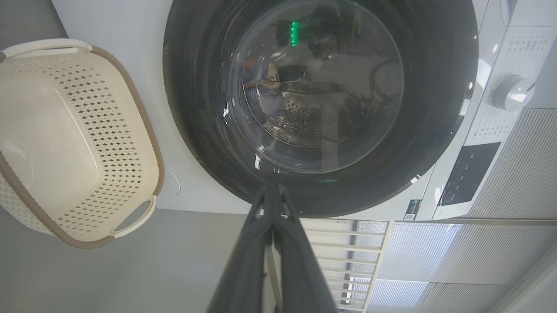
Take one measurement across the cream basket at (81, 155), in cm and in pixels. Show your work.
Physical span ≈ 30.7 cm
Endpoints: (81, 41), (81, 247)
Apparent span = 247 - 41 = 206 px
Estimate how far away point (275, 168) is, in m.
0.434
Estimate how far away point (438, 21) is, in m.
0.265
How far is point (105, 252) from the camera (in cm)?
46.8
